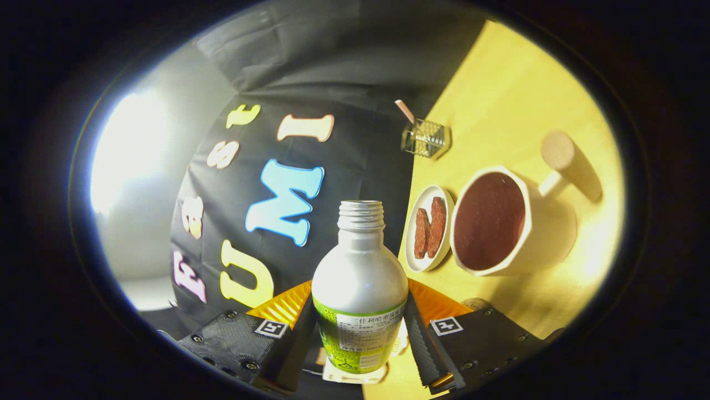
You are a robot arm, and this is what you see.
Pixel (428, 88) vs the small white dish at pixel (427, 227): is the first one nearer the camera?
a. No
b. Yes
a.
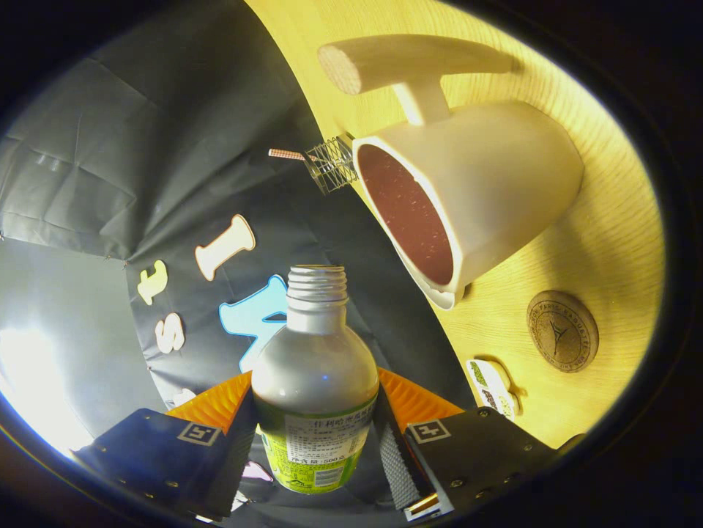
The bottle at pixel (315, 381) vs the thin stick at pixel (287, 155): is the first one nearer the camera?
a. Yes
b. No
a.
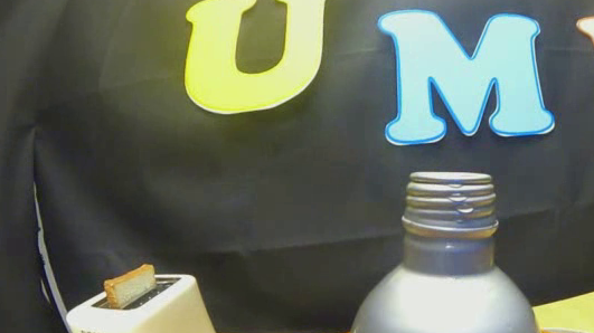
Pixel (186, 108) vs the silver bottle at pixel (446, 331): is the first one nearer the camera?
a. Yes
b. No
b.
